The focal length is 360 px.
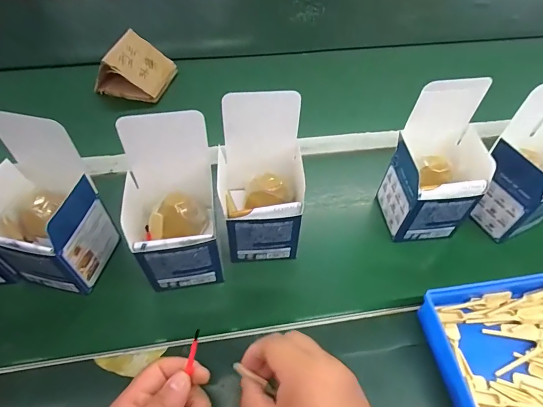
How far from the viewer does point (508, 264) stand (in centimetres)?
54.0

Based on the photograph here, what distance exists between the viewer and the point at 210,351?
0.475 meters

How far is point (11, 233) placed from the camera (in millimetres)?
376

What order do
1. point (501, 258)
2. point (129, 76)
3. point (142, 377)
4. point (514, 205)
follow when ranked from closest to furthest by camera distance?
1. point (142, 377)
2. point (514, 205)
3. point (501, 258)
4. point (129, 76)

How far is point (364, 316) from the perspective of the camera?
0.398 m

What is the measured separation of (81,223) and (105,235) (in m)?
0.046

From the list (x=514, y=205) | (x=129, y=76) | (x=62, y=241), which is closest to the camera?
(x=62, y=241)

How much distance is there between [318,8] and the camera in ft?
2.786

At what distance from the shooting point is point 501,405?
1.077 feet

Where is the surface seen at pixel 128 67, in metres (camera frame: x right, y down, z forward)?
(-0.240, -0.229, 0.600)

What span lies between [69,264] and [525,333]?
47.3cm

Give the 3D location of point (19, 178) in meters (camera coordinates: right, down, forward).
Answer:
(-0.268, -0.026, 0.380)

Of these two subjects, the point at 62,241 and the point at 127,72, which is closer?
the point at 62,241

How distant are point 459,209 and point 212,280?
11.84 inches

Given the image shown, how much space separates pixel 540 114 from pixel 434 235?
18.6 cm

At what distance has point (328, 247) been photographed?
0.582 m

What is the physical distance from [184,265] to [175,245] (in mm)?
40

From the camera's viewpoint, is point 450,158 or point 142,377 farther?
point 450,158

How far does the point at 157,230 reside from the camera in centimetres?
37.7

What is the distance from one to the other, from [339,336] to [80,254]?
0.308 metres

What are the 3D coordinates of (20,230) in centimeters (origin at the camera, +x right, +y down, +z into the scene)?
(-26.7, 2.9, 38.1)

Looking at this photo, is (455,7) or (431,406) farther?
(455,7)

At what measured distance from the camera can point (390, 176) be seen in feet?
1.508
